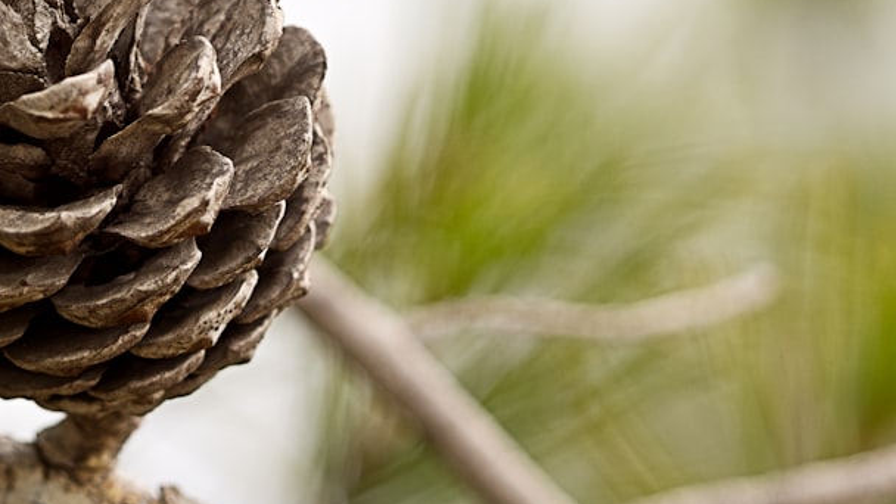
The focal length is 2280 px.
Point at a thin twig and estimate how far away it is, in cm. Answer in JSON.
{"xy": [602, 316], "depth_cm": 40.2}
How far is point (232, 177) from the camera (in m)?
0.267
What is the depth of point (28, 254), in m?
0.265
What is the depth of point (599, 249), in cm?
48.0
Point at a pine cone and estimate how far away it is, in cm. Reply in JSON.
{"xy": [64, 140], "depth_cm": 26.9}
